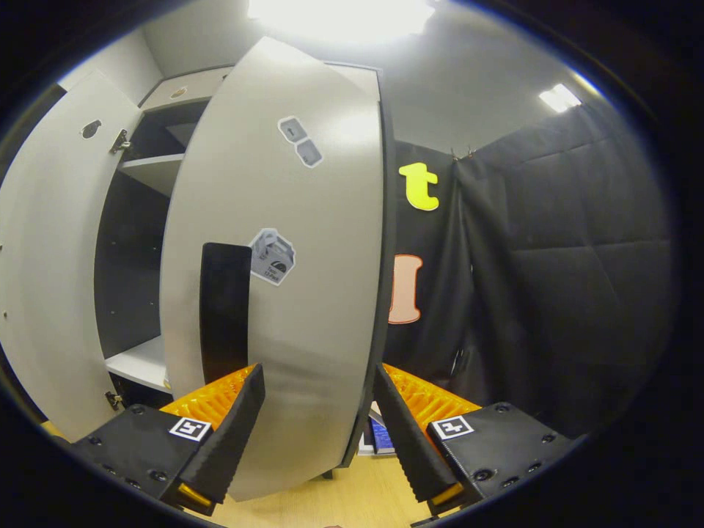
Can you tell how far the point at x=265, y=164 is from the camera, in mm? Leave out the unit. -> 244
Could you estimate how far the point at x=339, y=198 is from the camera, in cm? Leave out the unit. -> 28.5
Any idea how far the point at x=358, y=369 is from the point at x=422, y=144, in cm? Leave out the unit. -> 131.3
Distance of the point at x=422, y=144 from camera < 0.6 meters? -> nope
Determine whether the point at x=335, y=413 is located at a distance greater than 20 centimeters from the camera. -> yep
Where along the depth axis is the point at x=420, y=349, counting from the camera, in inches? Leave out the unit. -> 38.1
